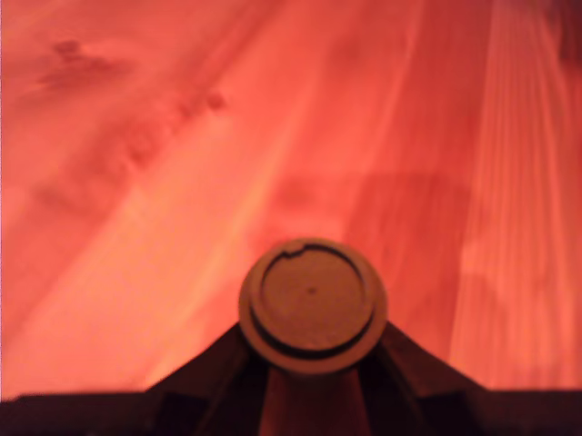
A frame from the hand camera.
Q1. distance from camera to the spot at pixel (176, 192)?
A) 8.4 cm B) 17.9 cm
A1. B

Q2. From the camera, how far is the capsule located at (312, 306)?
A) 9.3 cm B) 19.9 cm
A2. A

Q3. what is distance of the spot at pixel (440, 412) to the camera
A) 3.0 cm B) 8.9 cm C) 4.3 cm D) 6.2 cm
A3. D

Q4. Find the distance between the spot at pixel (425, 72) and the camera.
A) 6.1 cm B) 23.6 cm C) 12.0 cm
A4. B

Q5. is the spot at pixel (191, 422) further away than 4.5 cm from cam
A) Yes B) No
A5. A

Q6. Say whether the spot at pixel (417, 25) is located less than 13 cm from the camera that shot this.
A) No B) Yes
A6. A

